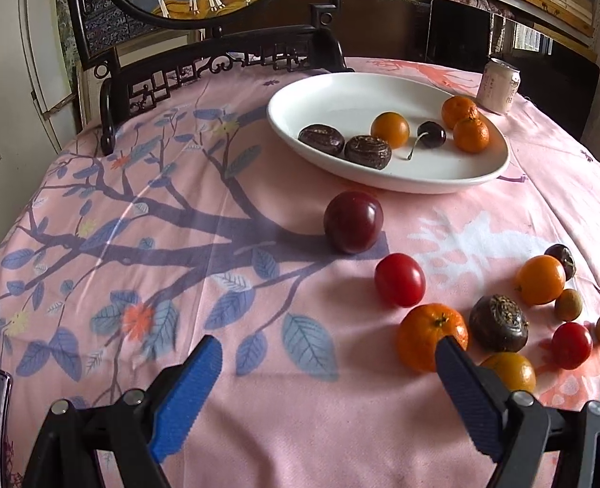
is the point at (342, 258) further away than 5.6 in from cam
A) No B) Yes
B) Yes
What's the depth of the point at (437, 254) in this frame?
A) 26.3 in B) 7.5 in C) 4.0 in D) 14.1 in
B) 7.5 in
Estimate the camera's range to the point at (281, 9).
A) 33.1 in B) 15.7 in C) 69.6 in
A) 33.1 in
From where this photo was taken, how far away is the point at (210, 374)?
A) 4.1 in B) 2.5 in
A) 4.1 in
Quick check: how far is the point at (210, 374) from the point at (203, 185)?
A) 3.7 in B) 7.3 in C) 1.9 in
B) 7.3 in
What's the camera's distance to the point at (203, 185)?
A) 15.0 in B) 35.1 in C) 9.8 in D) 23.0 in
C) 9.8 in
